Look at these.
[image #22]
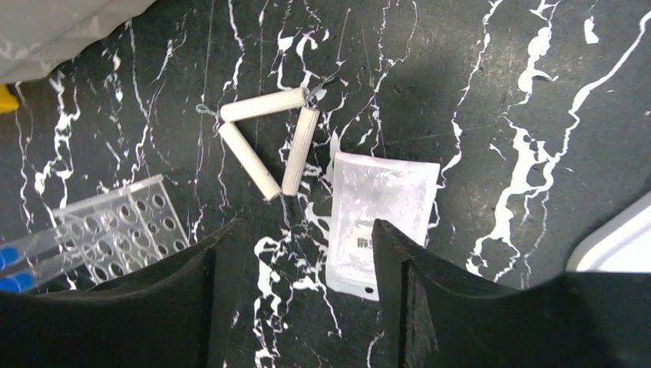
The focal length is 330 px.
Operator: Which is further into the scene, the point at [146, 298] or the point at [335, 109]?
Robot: the point at [335, 109]
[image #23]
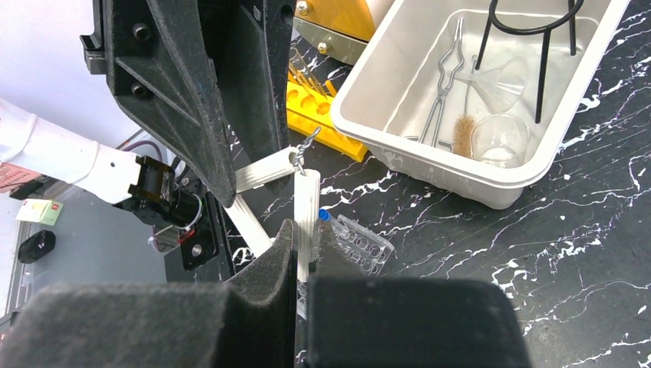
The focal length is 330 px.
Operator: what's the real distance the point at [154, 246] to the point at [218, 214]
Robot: 151 mm
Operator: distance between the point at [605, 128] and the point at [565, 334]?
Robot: 234 mm
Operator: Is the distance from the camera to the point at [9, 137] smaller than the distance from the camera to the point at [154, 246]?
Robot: yes
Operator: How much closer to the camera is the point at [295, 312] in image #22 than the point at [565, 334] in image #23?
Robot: 73 mm
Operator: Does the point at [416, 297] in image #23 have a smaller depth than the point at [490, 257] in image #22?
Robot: yes
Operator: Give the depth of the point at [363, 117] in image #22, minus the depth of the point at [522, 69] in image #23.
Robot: -253 mm
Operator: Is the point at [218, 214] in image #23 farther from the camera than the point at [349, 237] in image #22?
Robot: yes
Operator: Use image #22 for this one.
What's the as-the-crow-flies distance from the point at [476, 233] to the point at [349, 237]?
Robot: 74 mm
